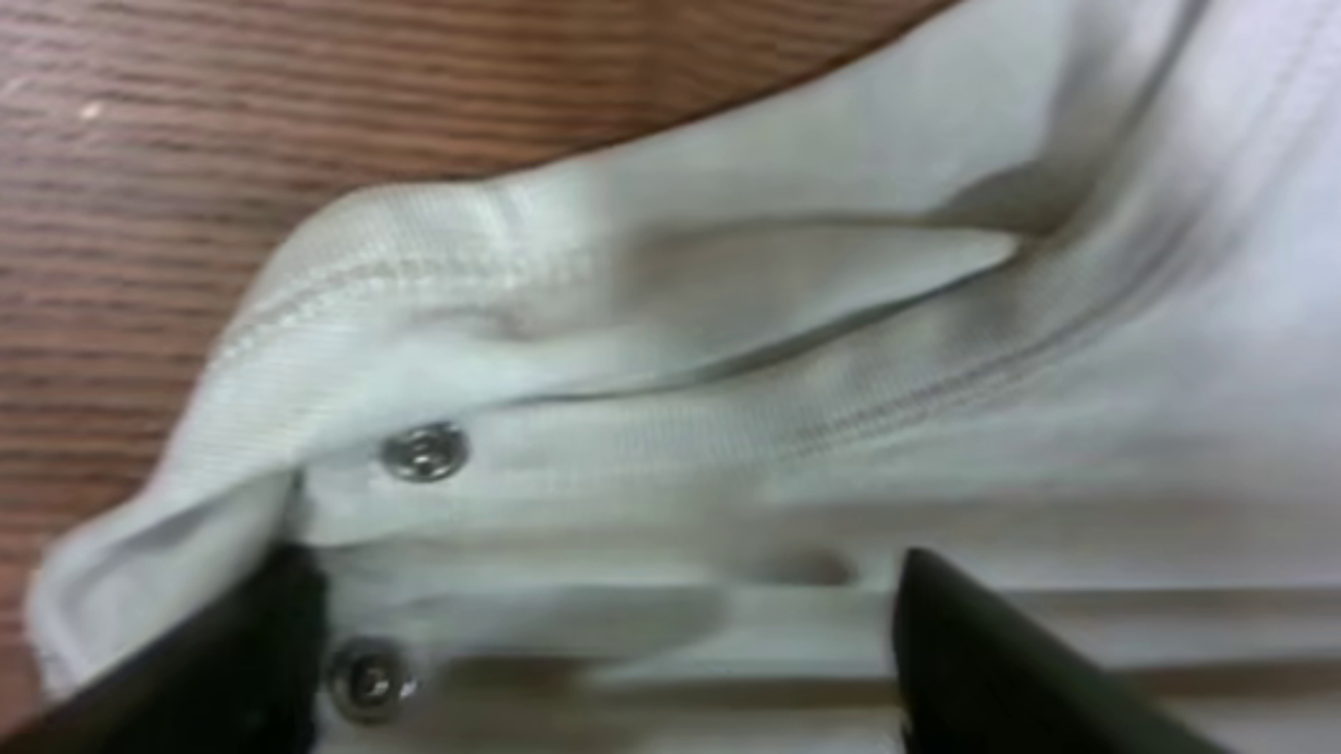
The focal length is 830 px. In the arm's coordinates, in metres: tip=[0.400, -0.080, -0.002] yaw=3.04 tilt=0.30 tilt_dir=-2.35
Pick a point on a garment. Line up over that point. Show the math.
Garment: at (984, 307)
Spot straight below the gripper: (598, 550)
Error right in the picture: about 0.050 m
Error up in the picture: about 0.029 m
Picture right, in the arm's axes = (cos(yaw), sin(yaw)) = (cos(3.04), sin(3.04)) = (-0.995, 0.101)
Picture up, in the arm's axes = (-sin(yaw), cos(yaw)) = (-0.101, -0.995)
Move = error right * picture right + error up * picture up = 0.050 * (-0.995, 0.101) + 0.029 * (-0.101, -0.995) = (-0.053, -0.024) m
Target = tip + move = (0.400, -0.080) + (-0.053, -0.024) = (0.347, -0.104) m
Distance to move = sqrt((-0.053)^2 + (-0.024)^2) = 0.058 m
Already lined up (within 0.02 m)? 0.058 >= 0.02, so no
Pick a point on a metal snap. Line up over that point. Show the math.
Metal snap: at (422, 456)
Spot straight below the gripper: (598, 550)
Error right in the picture: about -0.022 m
Error up in the picture: about 0.015 m
Picture right, in the arm's axes = (cos(yaw), sin(yaw)) = (cos(3.04), sin(3.04)) = (-0.995, 0.101)
Picture up, in the arm's axes = (-sin(yaw), cos(yaw)) = (-0.101, -0.995)
Move = error right * picture right + error up * picture up = -0.022 * (-0.995, 0.101) + 0.015 * (-0.101, -0.995) = (0.020, -0.017) m
Target = tip + move = (0.400, -0.080) + (0.020, -0.017) = (0.420, -0.097) m
Distance to move = sqrt(0.020^2 + (-0.017)^2) = 0.026 m
Already lined up (within 0.02 m)? 0.026 >= 0.02, so no
